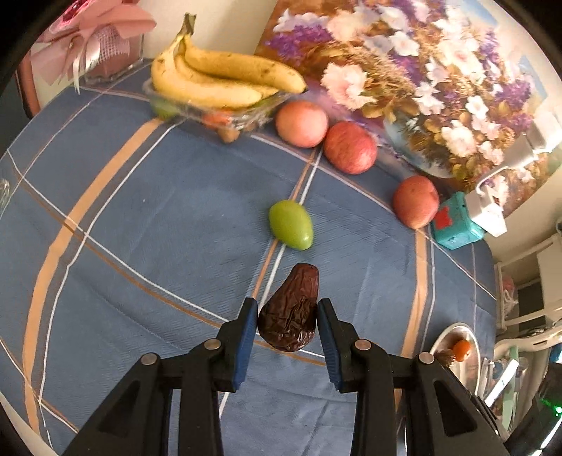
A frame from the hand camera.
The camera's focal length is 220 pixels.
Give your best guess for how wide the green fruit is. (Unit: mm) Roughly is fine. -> ~42 millimetres
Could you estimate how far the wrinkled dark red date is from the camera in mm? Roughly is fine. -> ~116 millimetres
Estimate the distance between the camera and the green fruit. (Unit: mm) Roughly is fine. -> ~205 millimetres
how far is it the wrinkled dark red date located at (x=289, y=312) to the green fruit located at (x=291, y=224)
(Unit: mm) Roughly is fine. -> ~106 millimetres
